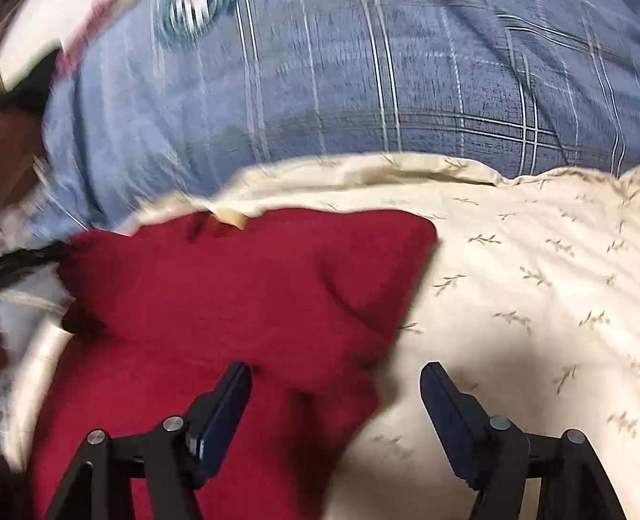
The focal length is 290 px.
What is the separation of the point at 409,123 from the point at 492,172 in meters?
0.10

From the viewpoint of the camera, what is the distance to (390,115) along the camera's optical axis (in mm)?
273

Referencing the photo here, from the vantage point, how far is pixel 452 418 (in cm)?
7.4

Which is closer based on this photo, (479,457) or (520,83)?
(479,457)

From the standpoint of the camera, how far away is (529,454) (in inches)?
2.02

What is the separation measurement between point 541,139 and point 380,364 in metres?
0.28

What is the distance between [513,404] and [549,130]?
0.28m

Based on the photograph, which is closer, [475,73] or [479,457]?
[479,457]

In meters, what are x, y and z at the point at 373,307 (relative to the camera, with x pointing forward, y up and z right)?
(0.156, -0.026, 0.029)

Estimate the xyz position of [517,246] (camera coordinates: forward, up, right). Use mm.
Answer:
(178, 13, 145)

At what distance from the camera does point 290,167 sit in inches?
12.52

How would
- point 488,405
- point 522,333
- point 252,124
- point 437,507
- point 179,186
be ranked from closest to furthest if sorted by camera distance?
1. point 437,507
2. point 488,405
3. point 522,333
4. point 252,124
5. point 179,186

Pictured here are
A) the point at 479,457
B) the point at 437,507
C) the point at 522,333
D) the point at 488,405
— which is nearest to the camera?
the point at 479,457

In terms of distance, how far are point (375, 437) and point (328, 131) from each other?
291mm

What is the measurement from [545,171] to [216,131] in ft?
1.29

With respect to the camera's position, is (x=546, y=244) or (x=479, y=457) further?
(x=546, y=244)

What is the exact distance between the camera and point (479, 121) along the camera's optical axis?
0.794 ft

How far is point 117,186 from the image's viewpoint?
404mm

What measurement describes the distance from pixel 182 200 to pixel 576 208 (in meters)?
0.48

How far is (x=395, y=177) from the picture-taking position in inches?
11.49

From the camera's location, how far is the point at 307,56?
0.879ft

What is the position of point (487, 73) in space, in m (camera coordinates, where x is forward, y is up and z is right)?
(0.215, 0.195, 0.165)

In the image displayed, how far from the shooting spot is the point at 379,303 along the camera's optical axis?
0.16m
